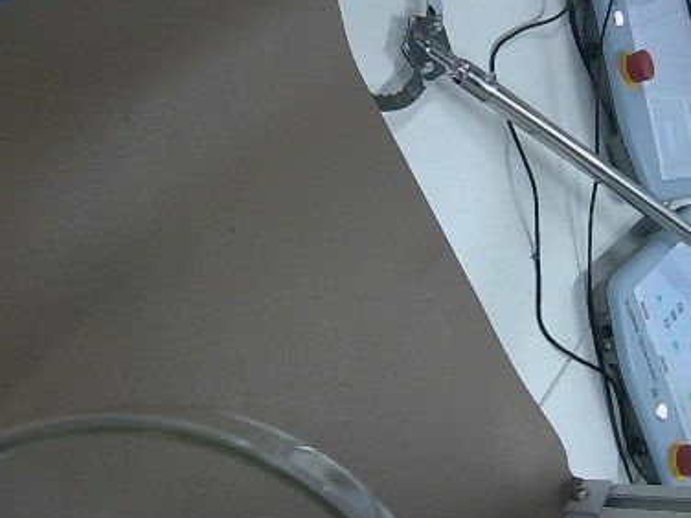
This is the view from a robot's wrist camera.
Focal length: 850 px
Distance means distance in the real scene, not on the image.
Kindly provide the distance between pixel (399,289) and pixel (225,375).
approx 111 mm

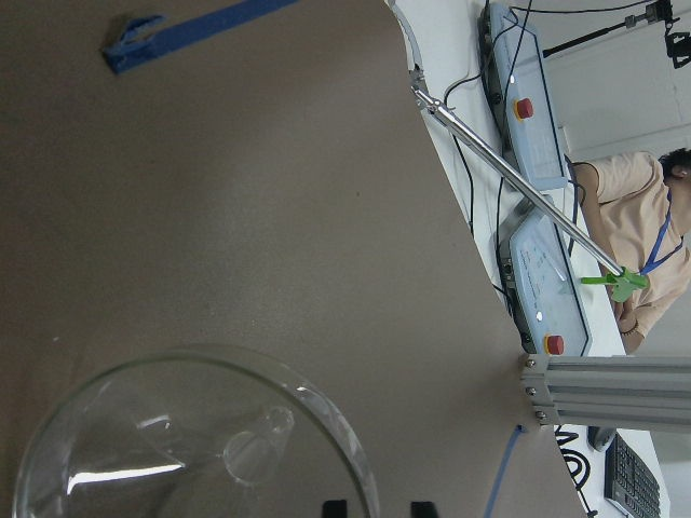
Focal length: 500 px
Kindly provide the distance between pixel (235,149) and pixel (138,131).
approx 51 mm

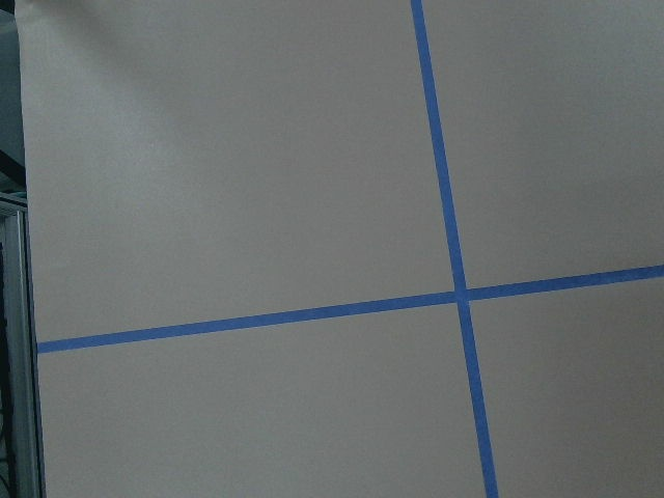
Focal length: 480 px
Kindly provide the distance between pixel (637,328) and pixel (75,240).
approx 507 mm

